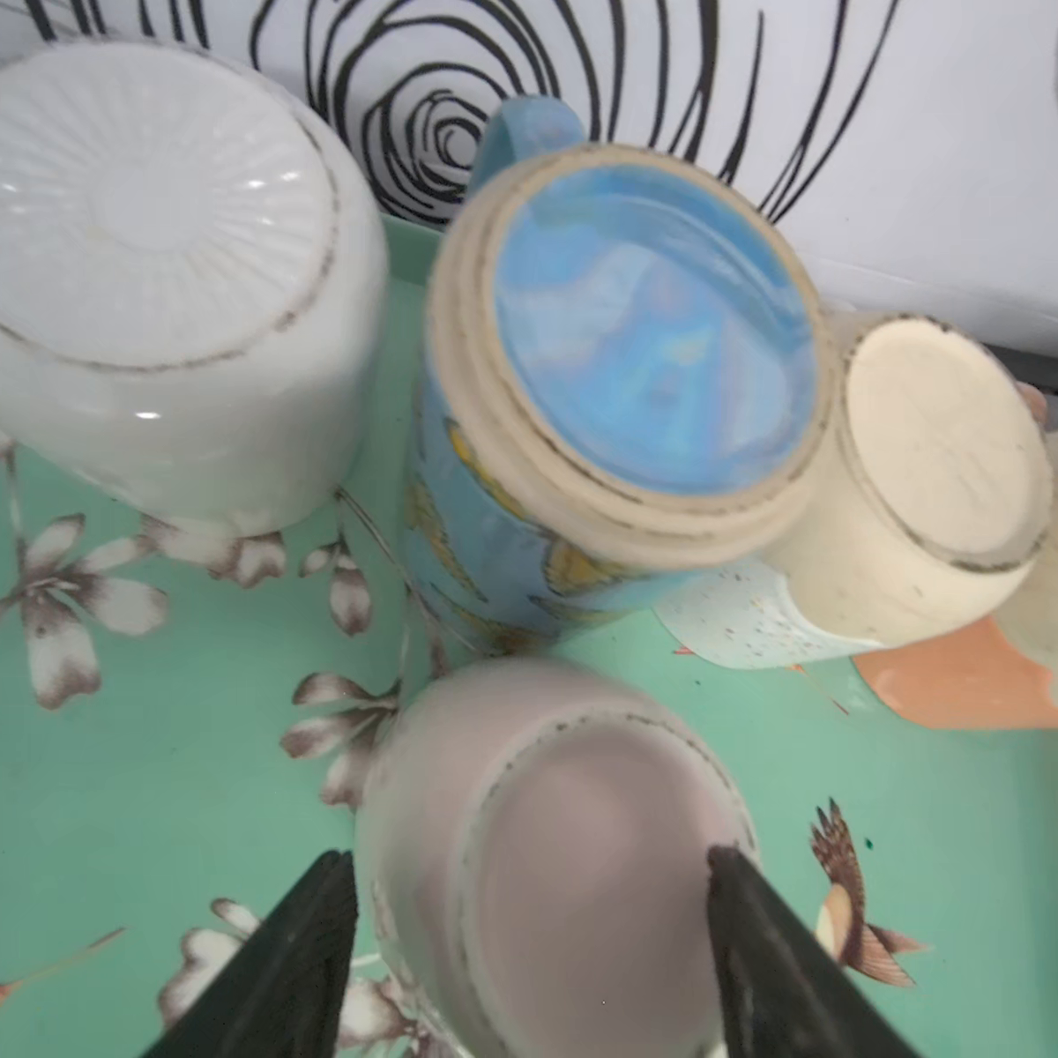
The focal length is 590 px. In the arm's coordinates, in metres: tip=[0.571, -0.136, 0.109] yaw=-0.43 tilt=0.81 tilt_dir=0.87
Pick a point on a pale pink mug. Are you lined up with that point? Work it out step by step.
Pale pink mug: at (562, 871)
Going straight down, the gripper lands at: (532, 870)
Gap right in the picture: about 0.003 m
Gap up in the picture: about 0.001 m
Picture right, in the arm's axes = (cos(yaw), sin(yaw)) = (cos(-0.43), sin(-0.43)) = (0.909, -0.417)
Picture up, in the arm's axes = (-sin(yaw), cos(yaw)) = (0.417, 0.909)
Move = gap right * picture right + gap up * picture up = 0.003 * (0.909, -0.417) + 0.001 * (0.417, 0.909) = (0.003, 0.000) m
Goal = tip + move = (0.571, -0.136) + (0.003, 0.000) = (0.574, -0.136) m
Length of the move = sqrt(0.003^2 + 0.000^2) = 0.003 m
Lined up (within 0.02 m)? 0.003 < 0.02, so yes
